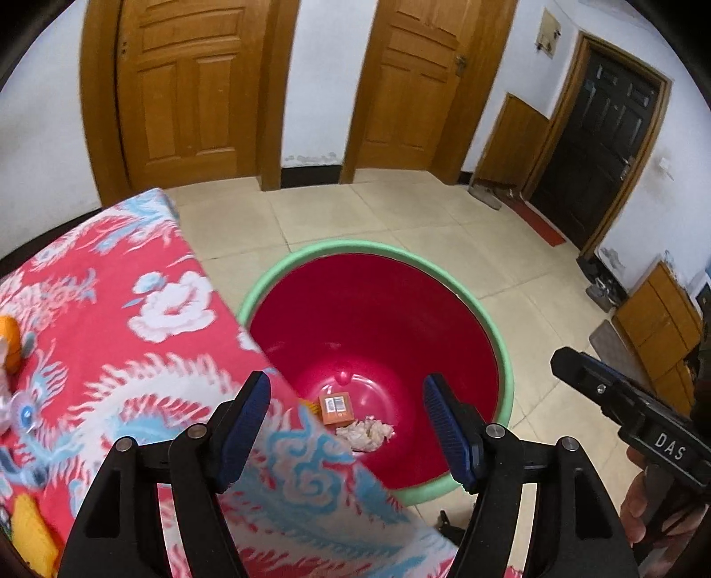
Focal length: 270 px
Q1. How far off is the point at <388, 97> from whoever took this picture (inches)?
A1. 52.5 inches.

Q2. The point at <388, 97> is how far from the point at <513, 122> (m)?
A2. 1.052 meters.

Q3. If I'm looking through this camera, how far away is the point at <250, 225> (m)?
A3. 1.128 meters.

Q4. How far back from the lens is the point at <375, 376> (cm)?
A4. 44.1 centimeters.

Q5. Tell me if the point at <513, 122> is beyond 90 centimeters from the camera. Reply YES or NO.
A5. YES.

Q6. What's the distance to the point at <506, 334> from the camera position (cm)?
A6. 97.7 centimeters.

